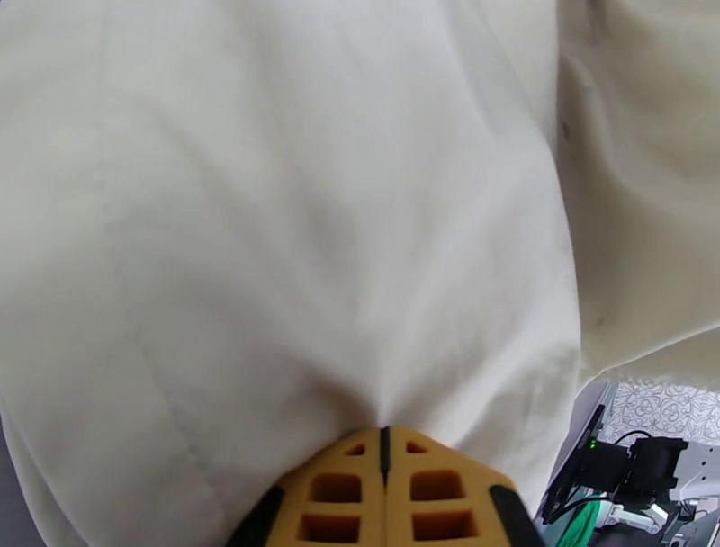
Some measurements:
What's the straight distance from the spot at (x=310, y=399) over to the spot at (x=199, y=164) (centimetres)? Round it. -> The vector from the spot at (x=310, y=399) to the spot at (x=199, y=164) has a length of 5 cm.
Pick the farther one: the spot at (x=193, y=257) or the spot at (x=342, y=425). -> Of the spot at (x=193, y=257) and the spot at (x=342, y=425), the camera is farther from the spot at (x=342, y=425).
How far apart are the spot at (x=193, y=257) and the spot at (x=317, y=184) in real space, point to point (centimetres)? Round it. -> The distance separating the spot at (x=193, y=257) and the spot at (x=317, y=184) is roughly 3 cm.
